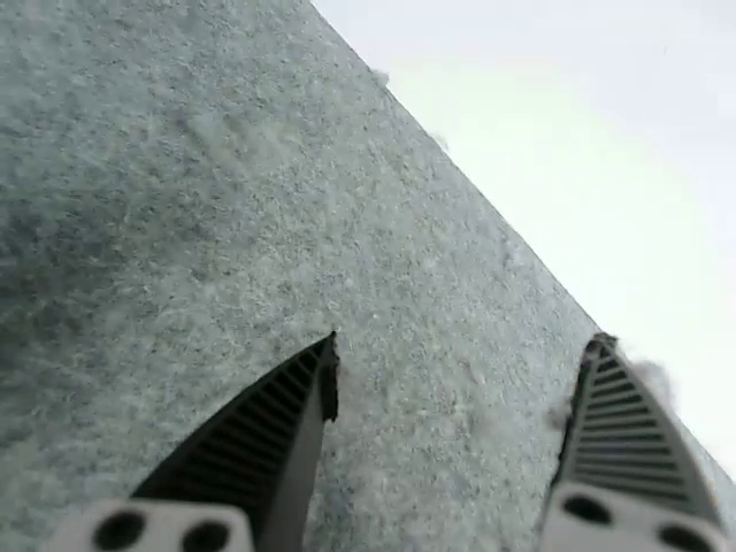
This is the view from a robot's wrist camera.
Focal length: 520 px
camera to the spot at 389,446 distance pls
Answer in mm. 228 millimetres
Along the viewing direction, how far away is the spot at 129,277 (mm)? 180 millimetres
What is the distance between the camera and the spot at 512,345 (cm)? 33.7 centimetres
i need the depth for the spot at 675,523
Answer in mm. 67 millimetres
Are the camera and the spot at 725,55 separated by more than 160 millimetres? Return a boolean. true
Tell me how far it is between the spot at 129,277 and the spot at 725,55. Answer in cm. 33.3 centimetres
